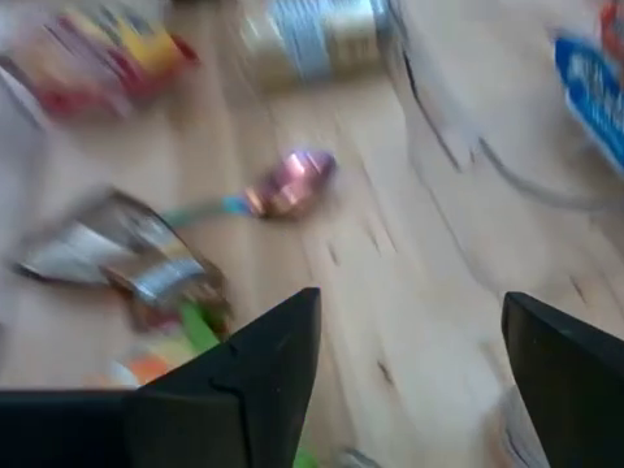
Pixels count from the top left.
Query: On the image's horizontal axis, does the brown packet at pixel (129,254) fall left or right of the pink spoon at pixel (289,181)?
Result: Left.
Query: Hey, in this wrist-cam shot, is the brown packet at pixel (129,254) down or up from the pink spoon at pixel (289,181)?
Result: Down.
